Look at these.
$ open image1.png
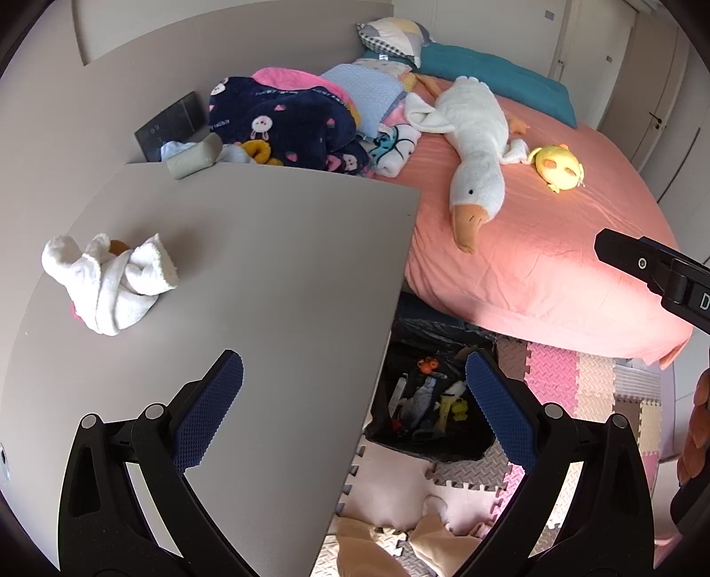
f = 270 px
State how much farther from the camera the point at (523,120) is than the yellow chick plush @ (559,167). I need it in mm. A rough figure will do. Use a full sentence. In this image, the point at (523,120) is behind the yellow chick plush @ (559,167) by roughly 334 millimeters.
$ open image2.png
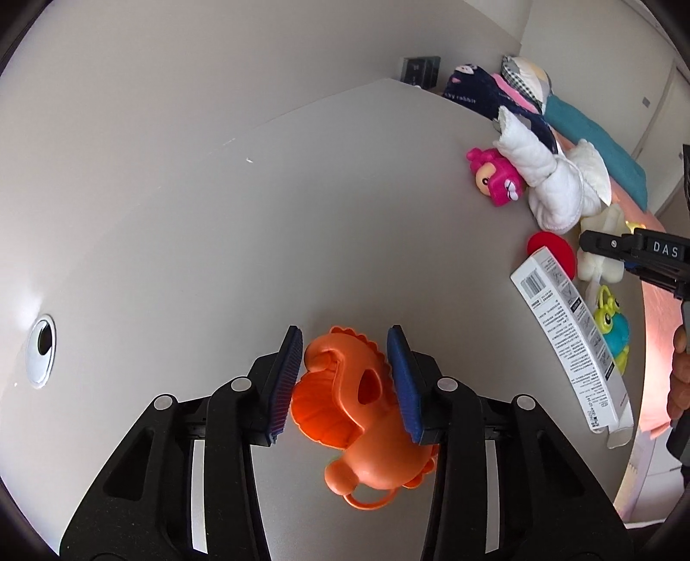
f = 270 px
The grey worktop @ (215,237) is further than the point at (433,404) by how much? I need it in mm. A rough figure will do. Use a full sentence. With the point at (433,404) set to zero depth, the grey worktop @ (215,237) sits at 94 millimeters.
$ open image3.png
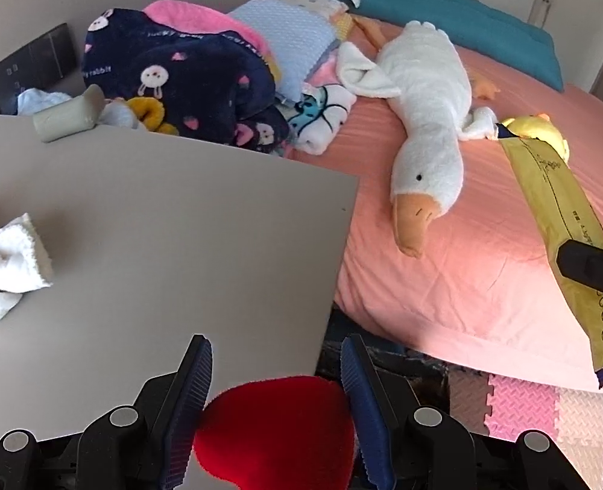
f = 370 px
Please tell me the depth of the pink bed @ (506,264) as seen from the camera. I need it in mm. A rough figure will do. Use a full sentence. From where the picture was taken, the pink bed @ (506,264) is about 688 millimeters away.
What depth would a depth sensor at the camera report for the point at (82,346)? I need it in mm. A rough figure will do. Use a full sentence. The distance from the camera to the point at (82,346) is 176 millimeters.
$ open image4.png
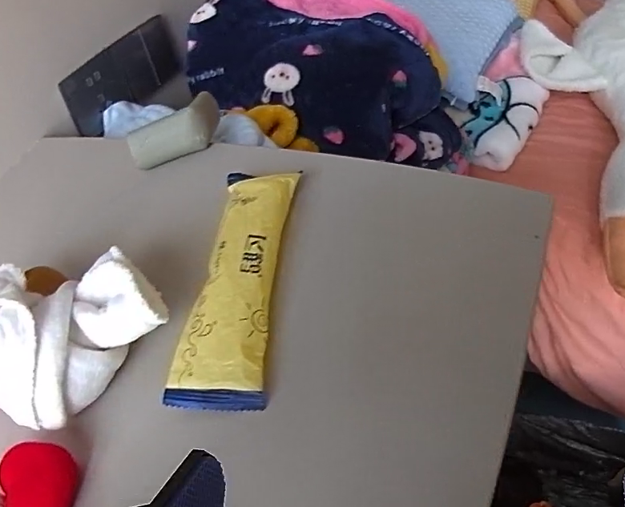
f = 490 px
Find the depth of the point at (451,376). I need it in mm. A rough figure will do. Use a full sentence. From where the picture was taken, the point at (451,376) is about 204 millimeters away.
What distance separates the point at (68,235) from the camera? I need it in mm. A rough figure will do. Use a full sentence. The z-distance from the camera to the point at (68,235) is 332 millimeters.
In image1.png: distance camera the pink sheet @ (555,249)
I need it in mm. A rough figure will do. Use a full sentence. The pink sheet @ (555,249) has a depth from the camera of 600 millimeters.
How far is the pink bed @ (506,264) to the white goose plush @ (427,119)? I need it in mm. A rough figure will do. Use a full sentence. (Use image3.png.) From the pink bed @ (506,264) to the white goose plush @ (427,119) it is 349 millimeters.
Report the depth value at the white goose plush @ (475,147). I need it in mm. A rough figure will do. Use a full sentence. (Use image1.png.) Looking through the camera, the white goose plush @ (475,147) is about 648 millimeters away.
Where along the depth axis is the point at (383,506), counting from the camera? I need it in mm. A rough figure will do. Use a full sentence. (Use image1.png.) The estimated depth of the point at (383,506) from the camera is 650 millimeters.
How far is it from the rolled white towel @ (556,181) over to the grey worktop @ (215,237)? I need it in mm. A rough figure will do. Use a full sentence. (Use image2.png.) The estimated distance from the grey worktop @ (215,237) to the rolled white towel @ (556,181) is 252 millimeters.
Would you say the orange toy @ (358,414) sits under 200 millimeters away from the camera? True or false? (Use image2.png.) true
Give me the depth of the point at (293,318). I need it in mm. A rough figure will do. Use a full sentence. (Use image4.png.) Judging by eye, the point at (293,318) is 242 millimeters from the camera.
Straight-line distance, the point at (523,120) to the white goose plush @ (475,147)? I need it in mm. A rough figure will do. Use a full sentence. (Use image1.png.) Measured in 3D, the distance from the point at (523,120) to the white goose plush @ (475,147) is 753 millimeters.
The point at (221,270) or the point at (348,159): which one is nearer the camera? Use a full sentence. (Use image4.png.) Between the point at (221,270) and the point at (348,159), the one closer to the camera is the point at (221,270).
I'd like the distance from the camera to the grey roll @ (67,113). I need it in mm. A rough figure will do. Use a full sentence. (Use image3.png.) The camera's distance to the grey roll @ (67,113) comes out to 274 millimeters.
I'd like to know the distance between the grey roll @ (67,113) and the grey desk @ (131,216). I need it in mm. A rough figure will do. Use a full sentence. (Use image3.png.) From the grey roll @ (67,113) to the grey desk @ (131,216) it is 142 millimeters.
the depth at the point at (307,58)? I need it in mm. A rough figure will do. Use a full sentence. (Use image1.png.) The depth at the point at (307,58) is 763 millimeters.
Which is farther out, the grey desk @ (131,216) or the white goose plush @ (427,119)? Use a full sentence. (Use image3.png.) Depth comparison of the grey desk @ (131,216) and the white goose plush @ (427,119): the farther is the white goose plush.
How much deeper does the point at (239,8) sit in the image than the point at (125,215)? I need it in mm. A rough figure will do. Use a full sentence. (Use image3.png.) The depth of the point at (239,8) minus the depth of the point at (125,215) comes out to 583 millimeters.
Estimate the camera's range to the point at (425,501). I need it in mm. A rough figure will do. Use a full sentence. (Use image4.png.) The camera sees the point at (425,501) at a depth of 169 millimeters.
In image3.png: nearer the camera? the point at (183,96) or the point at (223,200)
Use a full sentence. Between the point at (223,200) and the point at (183,96), the nearer to the camera turns out to be the point at (223,200).
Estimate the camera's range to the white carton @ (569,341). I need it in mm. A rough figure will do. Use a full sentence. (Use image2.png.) Looking through the camera, the white carton @ (569,341) is about 124 millimeters away.
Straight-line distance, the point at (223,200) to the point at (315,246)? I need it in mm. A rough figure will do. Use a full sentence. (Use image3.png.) As the crow flies, the point at (223,200) to the point at (315,246) is 73 millimeters.
